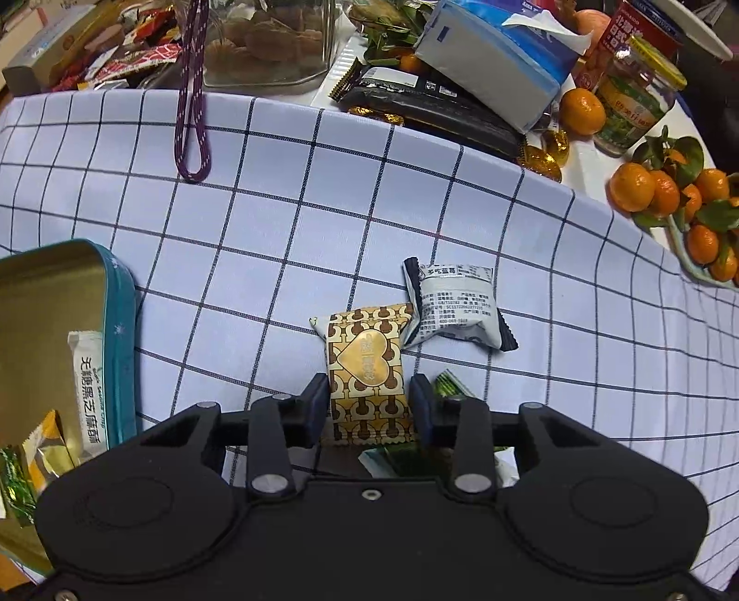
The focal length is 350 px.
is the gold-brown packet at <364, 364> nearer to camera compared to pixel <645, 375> yes
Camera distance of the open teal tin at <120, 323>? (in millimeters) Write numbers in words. one hundred forty-five millimetres
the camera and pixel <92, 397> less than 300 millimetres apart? yes
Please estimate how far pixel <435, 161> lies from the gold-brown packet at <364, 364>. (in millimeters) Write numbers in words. one hundred twenty millimetres
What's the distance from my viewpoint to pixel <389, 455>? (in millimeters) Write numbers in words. one hundred thirty-eight millimetres
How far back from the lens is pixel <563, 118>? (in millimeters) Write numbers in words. two hundred twenty-seven millimetres
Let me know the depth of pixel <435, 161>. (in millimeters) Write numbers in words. one hundred eighty-five millimetres
